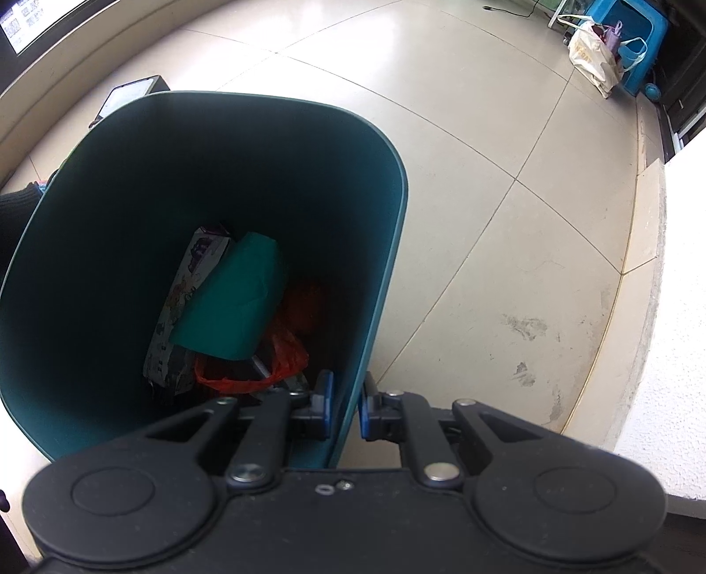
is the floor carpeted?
No, it's tiled.

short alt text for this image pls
Gripper at the rim of a bin on a tiled floor

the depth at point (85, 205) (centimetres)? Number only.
16.8

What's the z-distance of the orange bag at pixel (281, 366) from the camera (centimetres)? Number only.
27.4

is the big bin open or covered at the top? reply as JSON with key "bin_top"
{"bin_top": "open"}

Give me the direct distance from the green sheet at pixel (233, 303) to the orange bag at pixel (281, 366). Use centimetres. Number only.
6.7

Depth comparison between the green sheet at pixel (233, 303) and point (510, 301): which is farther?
point (510, 301)

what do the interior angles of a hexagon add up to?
They add up to 720 degrees.

